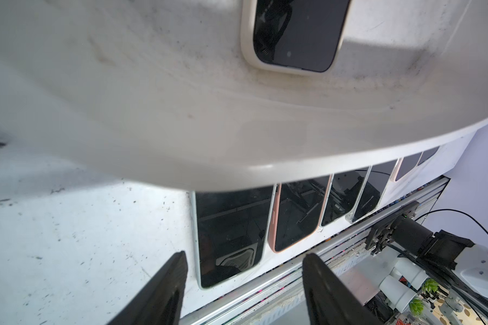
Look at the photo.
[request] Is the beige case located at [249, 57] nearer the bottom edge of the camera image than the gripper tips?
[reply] no
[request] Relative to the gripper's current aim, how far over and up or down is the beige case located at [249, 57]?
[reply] 0.1 centimeters to the right, then 9.0 centimeters up
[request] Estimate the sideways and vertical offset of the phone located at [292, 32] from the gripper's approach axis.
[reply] 2.9 centimeters to the right, then 10.3 centimeters up
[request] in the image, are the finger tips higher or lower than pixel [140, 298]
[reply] higher
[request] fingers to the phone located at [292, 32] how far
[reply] 13.1 centimeters
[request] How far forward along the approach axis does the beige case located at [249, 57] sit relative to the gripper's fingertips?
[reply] 6.3 centimeters
